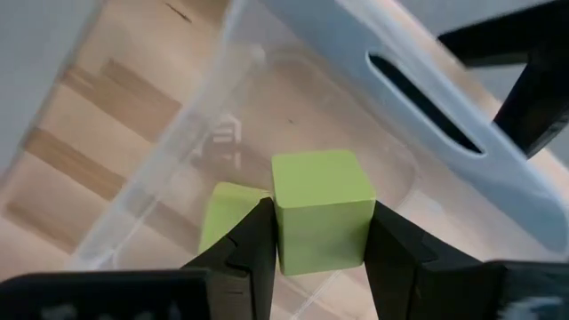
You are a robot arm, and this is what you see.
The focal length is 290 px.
how wide would u say the green block at x=324, y=194 is
In millimeters, please. Digits only. Answer: 27
So how long's the green block at x=324, y=194 in millimeters? Digits only. Answer: 40
How far is the green block at x=324, y=194 from me, looking through this camera in millimeters? Digits only. Answer: 84
